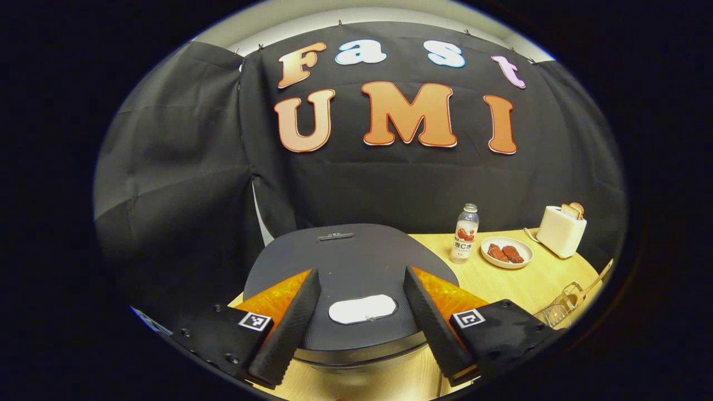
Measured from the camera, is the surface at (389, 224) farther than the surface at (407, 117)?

yes

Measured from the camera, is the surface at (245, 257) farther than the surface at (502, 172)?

yes

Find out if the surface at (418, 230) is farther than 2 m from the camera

no

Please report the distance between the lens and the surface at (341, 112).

0.637 m

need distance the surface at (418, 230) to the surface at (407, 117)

0.526 m

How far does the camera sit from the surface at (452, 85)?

0.491 m

